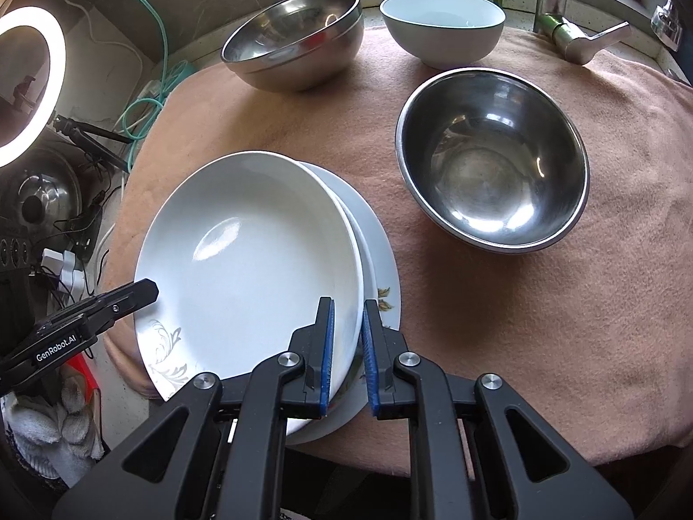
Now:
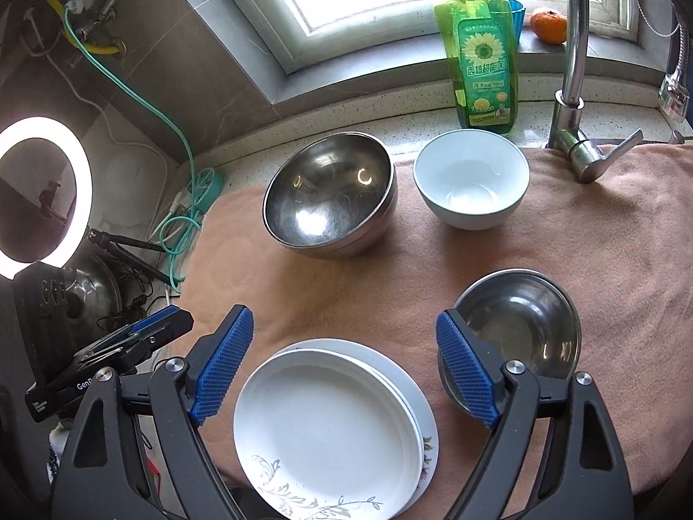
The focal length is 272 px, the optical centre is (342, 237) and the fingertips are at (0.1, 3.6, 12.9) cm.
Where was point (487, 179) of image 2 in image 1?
[461, 23]
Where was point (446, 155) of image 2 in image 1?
[418, 7]
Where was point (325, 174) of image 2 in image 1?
[292, 22]
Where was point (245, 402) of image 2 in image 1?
[154, 242]
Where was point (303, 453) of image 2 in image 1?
[211, 318]
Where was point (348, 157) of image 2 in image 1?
[317, 8]
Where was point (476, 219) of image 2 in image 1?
[444, 36]
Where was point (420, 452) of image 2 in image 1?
[361, 287]
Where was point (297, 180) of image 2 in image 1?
[263, 23]
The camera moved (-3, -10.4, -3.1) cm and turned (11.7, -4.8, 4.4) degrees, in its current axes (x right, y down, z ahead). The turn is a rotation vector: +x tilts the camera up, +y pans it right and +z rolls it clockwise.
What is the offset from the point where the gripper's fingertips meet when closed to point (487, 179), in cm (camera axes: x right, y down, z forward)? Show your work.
Same point in image 1: (461, 23)
Lens distortion: too large to triangulate
Depth ≈ 23.9 cm
Right of the camera ≈ 14.5 cm
Down from the camera ≈ -5.8 cm
Offset = (right, down, depth) - fingertips = (14.5, -5.8, 23.9) - (0.1, 3.6, 12.9) = (14.4, -9.4, 11.0) cm
Between the fingers? no
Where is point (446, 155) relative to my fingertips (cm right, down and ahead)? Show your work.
Same point in image 1: (418, 7)
Lens distortion: too large to triangulate
Depth ≈ 25.0 cm
Right of the camera ≈ 10.5 cm
Down from the camera ≈ -8.2 cm
Offset = (right, down, depth) - fingertips = (10.5, -8.2, 25.0) - (0.1, 3.6, 12.9) = (10.4, -11.8, 12.1) cm
Between the fingers? no
